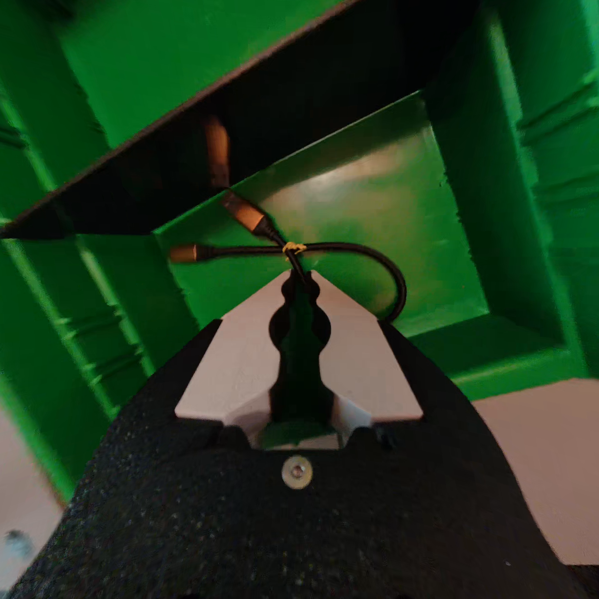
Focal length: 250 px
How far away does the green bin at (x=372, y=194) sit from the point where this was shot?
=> 15.0 centimeters
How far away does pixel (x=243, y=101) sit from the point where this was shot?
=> 8.7 centimeters
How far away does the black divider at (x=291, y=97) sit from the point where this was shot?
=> 9.5 centimeters
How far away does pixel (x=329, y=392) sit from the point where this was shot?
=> 7.0 centimeters
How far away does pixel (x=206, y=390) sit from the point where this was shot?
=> 7.0 centimeters
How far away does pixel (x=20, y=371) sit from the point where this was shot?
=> 9.6 centimeters
